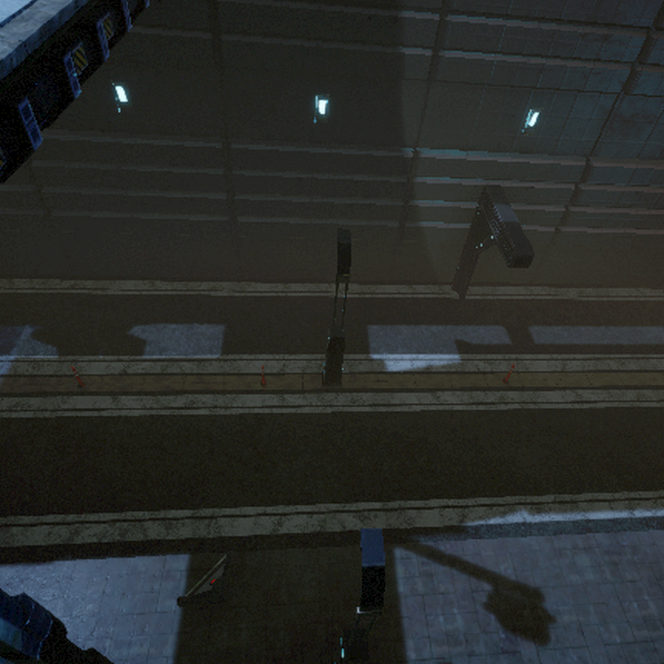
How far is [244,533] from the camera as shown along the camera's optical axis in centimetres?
1352

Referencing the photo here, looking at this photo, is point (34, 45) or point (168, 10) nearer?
point (34, 45)

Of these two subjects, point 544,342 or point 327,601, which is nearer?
point 327,601

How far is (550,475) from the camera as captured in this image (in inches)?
588

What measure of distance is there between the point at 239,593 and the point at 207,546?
1408 millimetres

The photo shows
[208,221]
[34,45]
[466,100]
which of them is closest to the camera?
[34,45]

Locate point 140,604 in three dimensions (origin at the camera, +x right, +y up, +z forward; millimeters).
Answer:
(-4340, -6150, 12462)

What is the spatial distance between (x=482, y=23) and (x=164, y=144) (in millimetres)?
9816

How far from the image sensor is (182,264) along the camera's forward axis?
18.7 metres

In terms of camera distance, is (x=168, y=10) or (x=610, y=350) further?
(x=610, y=350)

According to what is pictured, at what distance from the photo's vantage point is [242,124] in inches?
568

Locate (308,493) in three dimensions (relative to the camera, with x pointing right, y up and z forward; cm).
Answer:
(-58, -433, 1425)

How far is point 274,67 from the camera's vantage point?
12949 millimetres

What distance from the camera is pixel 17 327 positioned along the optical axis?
683 inches

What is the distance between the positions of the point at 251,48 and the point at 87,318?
10805mm

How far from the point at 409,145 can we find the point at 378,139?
1.04 metres

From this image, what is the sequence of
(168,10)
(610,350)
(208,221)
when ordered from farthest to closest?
(610,350), (208,221), (168,10)

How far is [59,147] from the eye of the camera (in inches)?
577

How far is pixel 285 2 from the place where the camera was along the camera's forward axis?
11774 millimetres

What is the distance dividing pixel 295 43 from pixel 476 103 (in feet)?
18.7

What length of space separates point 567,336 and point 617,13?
1097 cm

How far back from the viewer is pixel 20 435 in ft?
49.0

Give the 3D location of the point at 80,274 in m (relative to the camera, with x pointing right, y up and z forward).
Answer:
(-9.37, 2.27, 18.94)
